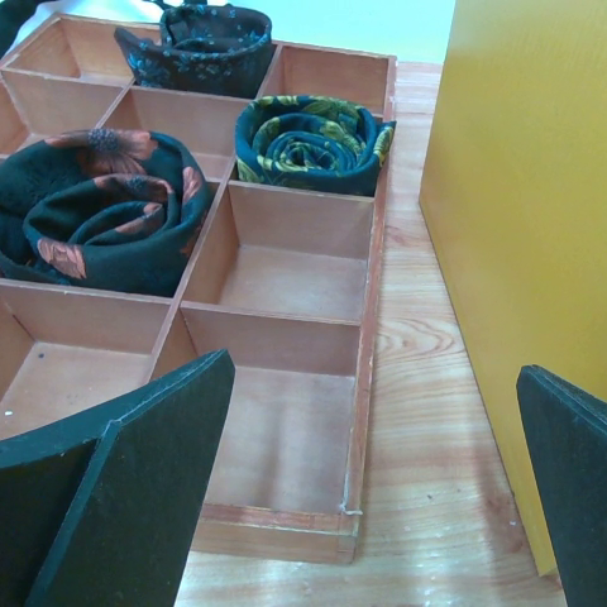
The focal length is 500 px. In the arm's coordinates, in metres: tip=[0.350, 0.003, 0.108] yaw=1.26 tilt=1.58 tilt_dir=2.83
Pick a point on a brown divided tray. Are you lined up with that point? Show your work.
Brown divided tray: at (277, 290)
Where the gripper would land, going straight down: (365, 442)
Error right in the image ≈ -0.053 m
Error up in the image ≈ 0.108 m
Image right, in the arm's axes = (cos(yaw), sin(yaw)) = (cos(1.26), sin(1.26)) = (0.306, 0.952)
Image up, in the arm's axes = (-sin(yaw), cos(yaw)) = (-0.952, 0.306)
Move = error right * image right + error up * image up = -0.053 * (0.306, 0.952) + 0.108 * (-0.952, 0.306) = (-0.119, -0.017) m
Goal = tip + move = (0.350, 0.003) + (-0.119, -0.017) = (0.231, -0.014) m
Length of the move = sqrt((-0.119)^2 + (-0.017)^2) = 0.120 m
Lined up (within 0.02 m)? 0.120 >= 0.02, so no
